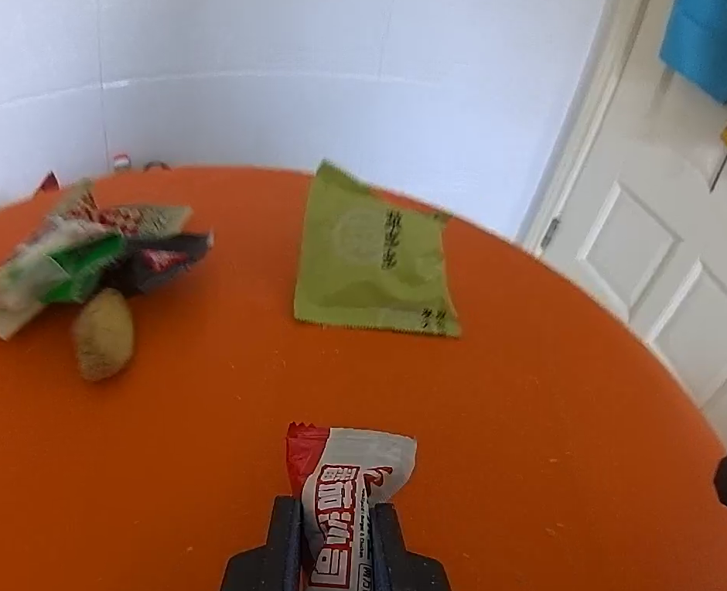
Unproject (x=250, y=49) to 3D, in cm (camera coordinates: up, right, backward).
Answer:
(44.9, -19.0, -76.7)

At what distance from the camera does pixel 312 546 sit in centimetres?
9.6

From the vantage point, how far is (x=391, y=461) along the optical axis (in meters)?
0.116

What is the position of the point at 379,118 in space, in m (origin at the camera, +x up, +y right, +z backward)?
(0.356, 0.035, -0.921)

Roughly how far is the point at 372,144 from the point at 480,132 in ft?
0.769

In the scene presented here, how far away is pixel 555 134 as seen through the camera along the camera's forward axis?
3.271 ft

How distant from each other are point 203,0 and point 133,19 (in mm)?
126

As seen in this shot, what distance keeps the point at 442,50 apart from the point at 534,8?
212mm

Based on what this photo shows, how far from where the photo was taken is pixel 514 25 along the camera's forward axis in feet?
2.630

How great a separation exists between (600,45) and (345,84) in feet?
1.806

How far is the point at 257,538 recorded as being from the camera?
157 mm

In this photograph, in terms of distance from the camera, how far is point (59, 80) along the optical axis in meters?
0.703

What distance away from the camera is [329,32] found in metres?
0.770

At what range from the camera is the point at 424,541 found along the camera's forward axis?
161mm

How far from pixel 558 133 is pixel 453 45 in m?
0.333

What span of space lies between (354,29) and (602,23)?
516mm

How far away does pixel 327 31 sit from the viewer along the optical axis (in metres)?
0.770

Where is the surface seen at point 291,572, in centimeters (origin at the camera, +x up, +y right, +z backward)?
(-5.1, -1.3, -7.7)
